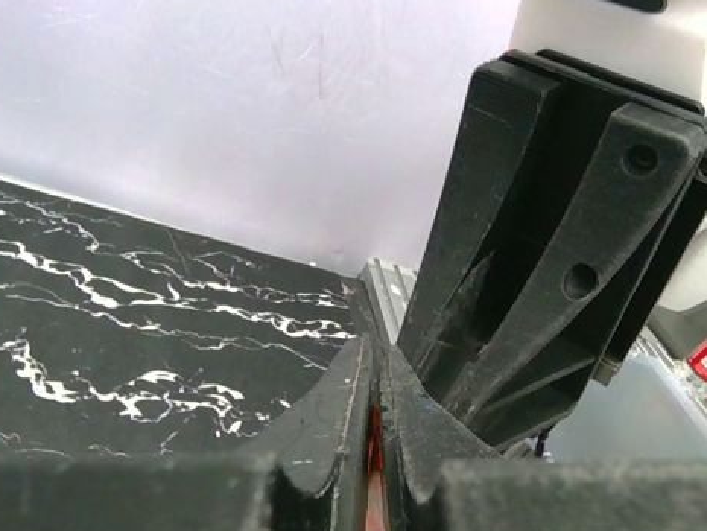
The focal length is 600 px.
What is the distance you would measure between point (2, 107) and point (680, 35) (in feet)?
2.01

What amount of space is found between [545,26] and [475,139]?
39mm

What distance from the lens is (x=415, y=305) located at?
0.17 meters

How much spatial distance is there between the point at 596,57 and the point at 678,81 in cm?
2.2

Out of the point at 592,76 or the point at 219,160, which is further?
the point at 219,160

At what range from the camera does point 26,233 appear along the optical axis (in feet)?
1.72

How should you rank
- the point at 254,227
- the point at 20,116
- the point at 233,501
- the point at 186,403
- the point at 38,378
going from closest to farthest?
the point at 233,501, the point at 38,378, the point at 186,403, the point at 20,116, the point at 254,227

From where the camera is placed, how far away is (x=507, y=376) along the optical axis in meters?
0.15

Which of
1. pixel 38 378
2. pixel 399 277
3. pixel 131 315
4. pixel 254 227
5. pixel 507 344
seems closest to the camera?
pixel 507 344

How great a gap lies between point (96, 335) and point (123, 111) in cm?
24.8

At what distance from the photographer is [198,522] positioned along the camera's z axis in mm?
31

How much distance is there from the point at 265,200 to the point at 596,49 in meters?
0.54

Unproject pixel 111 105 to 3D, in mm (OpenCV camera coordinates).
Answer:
(-237, -156, 598)

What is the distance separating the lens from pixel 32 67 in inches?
22.46

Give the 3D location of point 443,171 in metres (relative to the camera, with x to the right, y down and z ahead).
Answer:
(0.105, -0.110, 0.697)

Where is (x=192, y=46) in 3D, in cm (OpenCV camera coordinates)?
(-15.2, -20.8, 57.7)

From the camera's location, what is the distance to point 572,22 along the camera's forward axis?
0.16 m

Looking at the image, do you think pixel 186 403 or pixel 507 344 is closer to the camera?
pixel 507 344

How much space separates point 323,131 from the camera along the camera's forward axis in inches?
25.30

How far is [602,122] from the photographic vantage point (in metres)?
0.15

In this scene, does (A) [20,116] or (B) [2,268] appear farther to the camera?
(A) [20,116]

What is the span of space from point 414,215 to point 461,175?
22.23 inches

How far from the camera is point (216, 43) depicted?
0.58m
